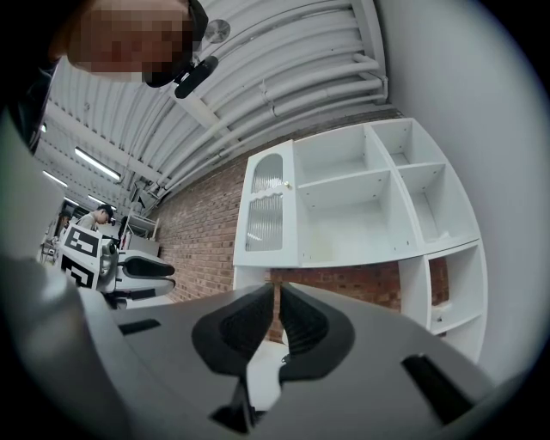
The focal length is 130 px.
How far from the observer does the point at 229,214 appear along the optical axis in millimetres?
1201

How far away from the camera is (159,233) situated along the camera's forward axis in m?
2.121

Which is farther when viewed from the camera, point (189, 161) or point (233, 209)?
point (189, 161)

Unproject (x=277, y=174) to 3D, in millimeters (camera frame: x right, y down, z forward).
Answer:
(0, -216, 620)

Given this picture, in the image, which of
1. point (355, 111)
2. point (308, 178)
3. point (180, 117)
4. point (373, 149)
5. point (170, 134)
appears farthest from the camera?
point (170, 134)

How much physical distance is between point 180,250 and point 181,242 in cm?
10.5

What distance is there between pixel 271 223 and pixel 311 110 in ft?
3.870

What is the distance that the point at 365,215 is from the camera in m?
0.604

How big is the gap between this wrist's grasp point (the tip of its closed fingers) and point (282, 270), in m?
0.720

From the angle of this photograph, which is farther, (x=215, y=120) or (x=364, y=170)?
(x=215, y=120)

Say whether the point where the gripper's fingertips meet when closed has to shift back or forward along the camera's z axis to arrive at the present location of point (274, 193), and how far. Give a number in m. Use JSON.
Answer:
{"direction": "forward", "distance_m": 0.470}

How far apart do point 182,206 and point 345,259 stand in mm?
2328

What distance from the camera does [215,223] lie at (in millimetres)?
1255

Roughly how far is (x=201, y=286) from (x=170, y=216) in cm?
176.1

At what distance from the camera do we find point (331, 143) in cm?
64.9

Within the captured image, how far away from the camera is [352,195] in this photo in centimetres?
57.6

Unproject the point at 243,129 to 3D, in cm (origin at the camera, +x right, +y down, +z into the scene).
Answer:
(-34.4, -92.2, 116.2)

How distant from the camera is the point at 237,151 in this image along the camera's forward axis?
1.510 m

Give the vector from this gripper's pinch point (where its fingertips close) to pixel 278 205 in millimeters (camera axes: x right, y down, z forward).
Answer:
(11, -108, 443)

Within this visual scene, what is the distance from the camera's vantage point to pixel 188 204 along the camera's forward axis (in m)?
1.767

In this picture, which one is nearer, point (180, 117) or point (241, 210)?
point (241, 210)

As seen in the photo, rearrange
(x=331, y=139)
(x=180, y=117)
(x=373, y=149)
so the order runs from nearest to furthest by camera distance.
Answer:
(x=373, y=149) < (x=331, y=139) < (x=180, y=117)

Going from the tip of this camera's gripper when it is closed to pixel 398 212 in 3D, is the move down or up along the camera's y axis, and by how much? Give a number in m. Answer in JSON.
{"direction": "up", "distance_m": 0.077}

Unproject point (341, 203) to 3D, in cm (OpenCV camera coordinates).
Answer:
(34.3, -8.3, 64.7)

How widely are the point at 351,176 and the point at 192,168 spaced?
79.09 inches

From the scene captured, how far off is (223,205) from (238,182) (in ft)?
0.943

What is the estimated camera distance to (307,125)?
3.846 feet
